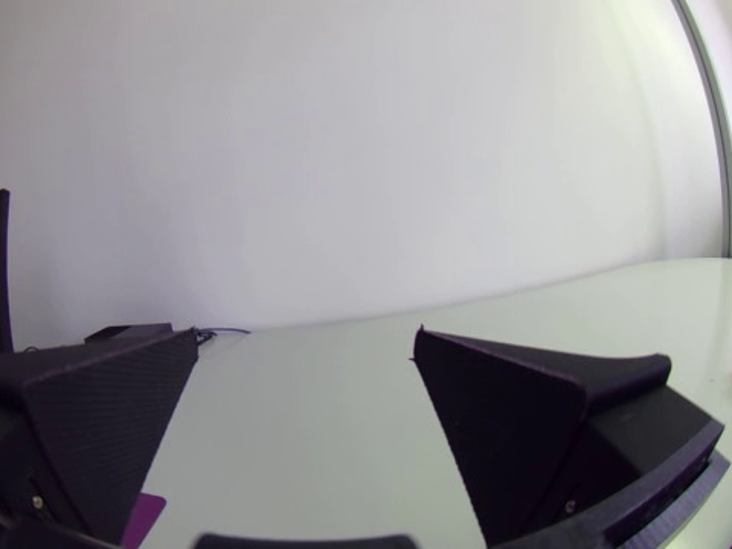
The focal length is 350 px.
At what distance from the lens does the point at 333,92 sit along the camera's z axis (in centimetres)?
69.0

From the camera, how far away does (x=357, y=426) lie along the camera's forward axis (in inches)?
16.41

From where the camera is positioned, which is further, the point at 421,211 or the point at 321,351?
the point at 421,211

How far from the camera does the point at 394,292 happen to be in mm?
808

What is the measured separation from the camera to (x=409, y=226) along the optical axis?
77.1 cm

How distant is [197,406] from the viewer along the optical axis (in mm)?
486

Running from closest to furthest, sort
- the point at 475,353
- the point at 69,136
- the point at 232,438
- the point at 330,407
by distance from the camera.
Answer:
the point at 475,353 < the point at 232,438 < the point at 330,407 < the point at 69,136

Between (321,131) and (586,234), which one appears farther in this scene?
(586,234)

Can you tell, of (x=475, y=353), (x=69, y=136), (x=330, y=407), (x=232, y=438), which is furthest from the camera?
(x=69, y=136)

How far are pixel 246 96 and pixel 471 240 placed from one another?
2.022 ft

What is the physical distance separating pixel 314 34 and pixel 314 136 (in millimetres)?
252

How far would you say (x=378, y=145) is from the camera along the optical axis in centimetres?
72.5

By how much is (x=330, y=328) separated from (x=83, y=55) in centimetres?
105.6

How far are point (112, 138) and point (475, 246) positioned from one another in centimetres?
96.5

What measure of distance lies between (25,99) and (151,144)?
2.052ft

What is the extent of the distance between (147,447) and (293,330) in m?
0.76

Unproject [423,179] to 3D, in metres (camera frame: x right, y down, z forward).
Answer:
(0.132, -0.208, 0.747)

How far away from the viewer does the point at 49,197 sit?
2.300ft

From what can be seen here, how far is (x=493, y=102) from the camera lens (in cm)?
70.7

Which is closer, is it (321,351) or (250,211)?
(321,351)

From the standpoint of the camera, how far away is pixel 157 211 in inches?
29.08

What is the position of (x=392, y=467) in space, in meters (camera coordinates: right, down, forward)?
(0.037, 0.207, 0.333)

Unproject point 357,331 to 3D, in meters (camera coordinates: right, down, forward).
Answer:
(-0.016, 0.124, 0.748)
